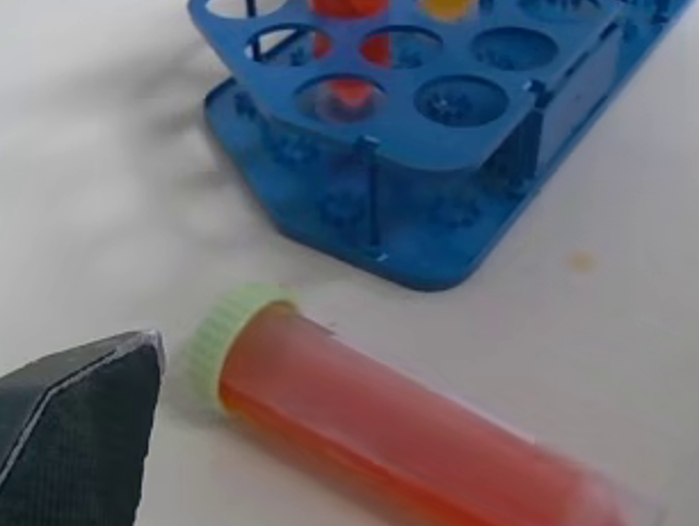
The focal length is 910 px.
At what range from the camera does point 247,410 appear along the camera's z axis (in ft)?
0.717

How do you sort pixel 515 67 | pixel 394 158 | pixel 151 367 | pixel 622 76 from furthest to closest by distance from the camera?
pixel 622 76 > pixel 515 67 > pixel 394 158 > pixel 151 367

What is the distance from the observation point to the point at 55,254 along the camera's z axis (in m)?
0.282

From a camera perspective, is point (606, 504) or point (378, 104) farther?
point (378, 104)

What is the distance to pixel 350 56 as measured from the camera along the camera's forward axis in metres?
0.280

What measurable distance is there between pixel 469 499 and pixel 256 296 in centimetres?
7.5

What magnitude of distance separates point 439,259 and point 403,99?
4.8 cm

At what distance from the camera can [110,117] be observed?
0.337 metres

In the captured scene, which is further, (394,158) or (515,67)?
(515,67)

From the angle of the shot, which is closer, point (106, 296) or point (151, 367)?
point (151, 367)

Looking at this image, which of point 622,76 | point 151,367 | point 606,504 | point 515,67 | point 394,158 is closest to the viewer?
point 151,367

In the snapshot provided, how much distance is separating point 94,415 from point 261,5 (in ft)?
0.921

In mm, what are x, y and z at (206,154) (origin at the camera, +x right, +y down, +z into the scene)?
(-50, -38, 319)

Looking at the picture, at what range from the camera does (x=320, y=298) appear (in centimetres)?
26.4

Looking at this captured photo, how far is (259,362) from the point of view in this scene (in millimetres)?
219

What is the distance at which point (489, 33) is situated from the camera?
0.958ft

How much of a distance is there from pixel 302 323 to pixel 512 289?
0.071 metres

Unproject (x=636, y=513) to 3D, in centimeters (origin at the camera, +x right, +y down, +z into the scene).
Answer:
(6.6, 5.8, 20.3)

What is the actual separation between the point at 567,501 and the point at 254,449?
0.257 ft

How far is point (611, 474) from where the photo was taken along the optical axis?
21.3 cm

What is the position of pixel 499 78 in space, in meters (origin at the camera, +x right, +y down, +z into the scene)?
(0.045, -0.055, 0.269)

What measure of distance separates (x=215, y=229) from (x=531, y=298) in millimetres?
101

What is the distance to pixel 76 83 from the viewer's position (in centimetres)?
35.5
